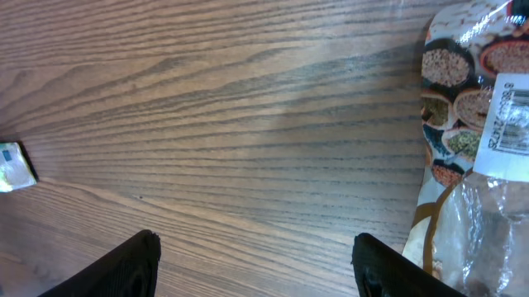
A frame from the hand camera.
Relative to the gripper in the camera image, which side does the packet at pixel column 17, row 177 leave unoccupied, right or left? Right.
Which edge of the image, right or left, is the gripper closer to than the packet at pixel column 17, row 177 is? Right.
